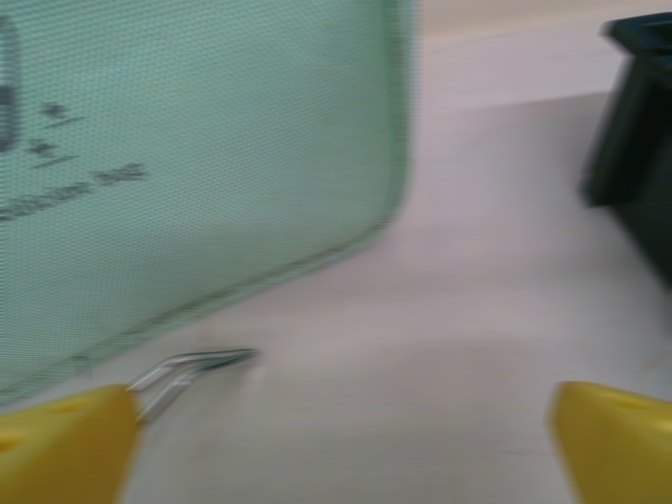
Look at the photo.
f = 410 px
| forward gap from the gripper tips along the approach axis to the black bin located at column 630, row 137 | 0.109m. |
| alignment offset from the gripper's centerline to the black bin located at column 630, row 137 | Right: 0.123m / up: 0.041m. |
